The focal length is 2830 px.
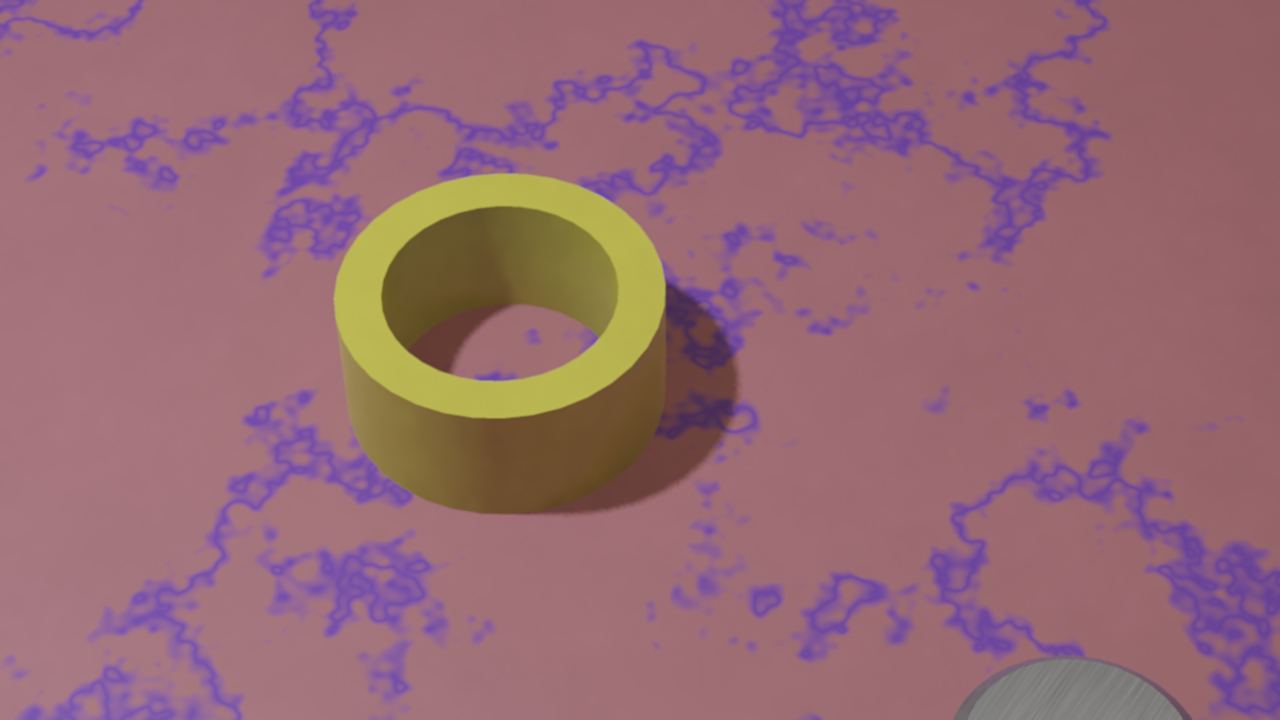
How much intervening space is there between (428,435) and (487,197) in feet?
0.30

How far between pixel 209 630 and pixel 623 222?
0.615 feet

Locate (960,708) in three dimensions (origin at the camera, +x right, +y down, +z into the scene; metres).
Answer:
(0.081, 0.088, 0.714)

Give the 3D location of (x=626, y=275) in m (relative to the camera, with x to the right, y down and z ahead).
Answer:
(-0.004, -0.027, 0.909)

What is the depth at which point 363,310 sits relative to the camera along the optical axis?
2.952 feet

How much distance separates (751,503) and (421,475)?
4.17 inches

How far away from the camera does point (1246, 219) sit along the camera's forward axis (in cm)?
98.9

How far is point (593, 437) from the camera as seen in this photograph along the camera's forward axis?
892mm

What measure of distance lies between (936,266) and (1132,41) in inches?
5.46

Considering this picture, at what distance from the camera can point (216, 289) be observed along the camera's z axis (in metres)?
0.97

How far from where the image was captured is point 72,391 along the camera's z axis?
0.94m

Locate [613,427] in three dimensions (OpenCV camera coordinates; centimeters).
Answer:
(-0.8, 2.1, 89.6)

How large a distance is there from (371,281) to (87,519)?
118 mm

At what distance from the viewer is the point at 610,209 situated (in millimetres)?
928

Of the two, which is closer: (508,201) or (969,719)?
(969,719)

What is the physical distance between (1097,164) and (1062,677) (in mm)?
333

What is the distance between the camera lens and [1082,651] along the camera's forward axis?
0.87 m

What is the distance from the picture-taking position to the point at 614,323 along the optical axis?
895 mm

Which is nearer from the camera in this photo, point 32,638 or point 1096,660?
point 1096,660

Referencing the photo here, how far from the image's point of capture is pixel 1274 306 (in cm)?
96.2
